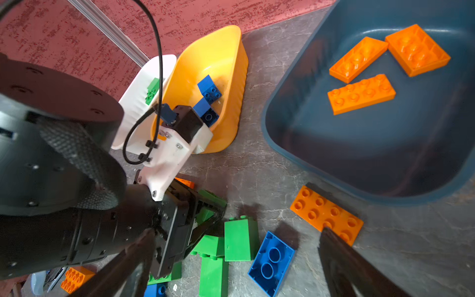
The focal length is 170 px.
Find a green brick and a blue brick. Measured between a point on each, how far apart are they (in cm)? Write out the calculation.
Green brick: at (241, 231), depth ≈ 19.0 cm
Blue brick: at (268, 271), depth ≈ 17.4 cm
Offset across the image ≈ 4.1 cm
Depth offset = 19.0 - 17.4 = 1.6 cm
Total distance = √(offset across the image² + depth offset²) = √(4.1² + 1.6²) = 4.4 cm
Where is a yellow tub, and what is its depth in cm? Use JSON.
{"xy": [215, 56], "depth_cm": 38.8}
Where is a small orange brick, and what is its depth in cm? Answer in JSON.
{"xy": [314, 208], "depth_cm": 18.5}
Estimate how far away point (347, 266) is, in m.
0.068
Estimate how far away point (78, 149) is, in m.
0.084
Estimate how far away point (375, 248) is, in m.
0.157
